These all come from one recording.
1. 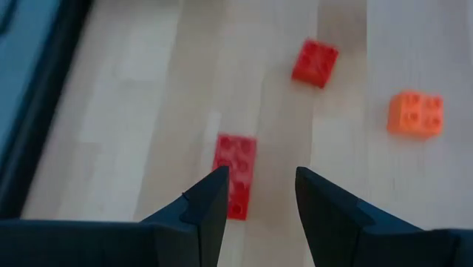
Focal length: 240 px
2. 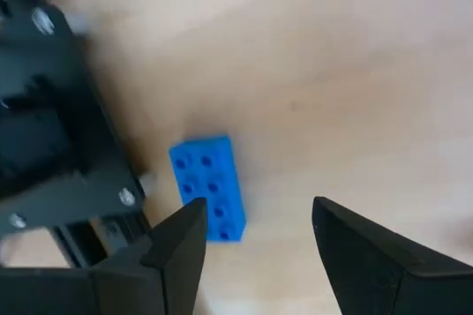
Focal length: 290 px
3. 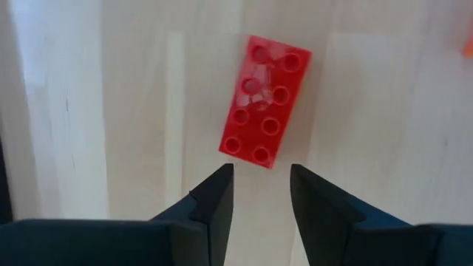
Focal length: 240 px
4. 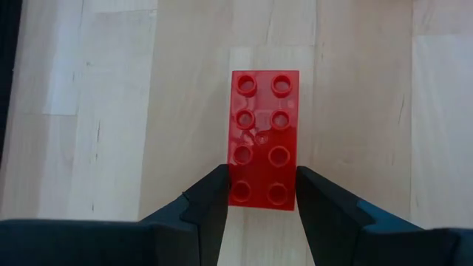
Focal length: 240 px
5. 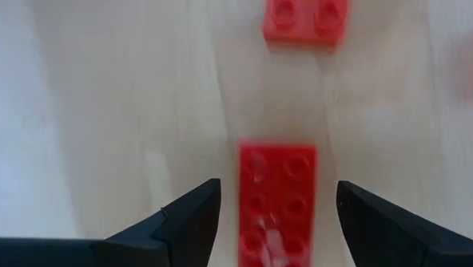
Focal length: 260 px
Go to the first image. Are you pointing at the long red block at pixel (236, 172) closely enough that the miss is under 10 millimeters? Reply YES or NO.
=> NO
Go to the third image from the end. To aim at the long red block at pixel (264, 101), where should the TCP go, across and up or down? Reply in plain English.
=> The sideways and vertical offset from the gripper's axis to the long red block at pixel (264, 101) is 2 millimeters right and 31 millimeters up.
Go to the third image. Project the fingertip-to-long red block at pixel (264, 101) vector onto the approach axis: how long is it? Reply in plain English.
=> The remaining forward travel before the fingers are even with the long red block at pixel (264, 101) is 18 millimeters.
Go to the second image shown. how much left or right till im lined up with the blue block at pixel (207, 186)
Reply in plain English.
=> The TCP must translate sideways to align with the blue block at pixel (207, 186), by 24 millimeters left.
